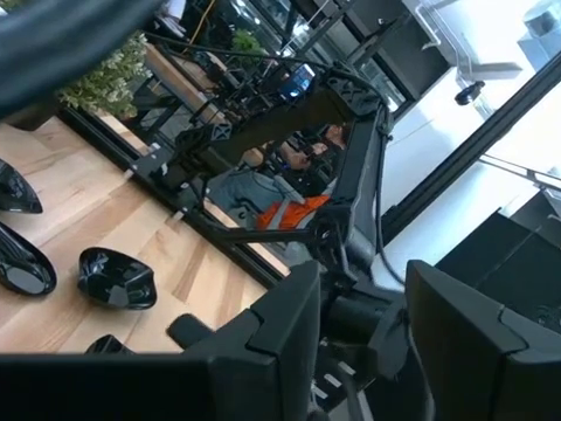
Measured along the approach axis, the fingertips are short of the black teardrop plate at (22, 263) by 8.2in.
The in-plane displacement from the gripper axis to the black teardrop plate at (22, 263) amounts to 11.5in left and 4.1in down.
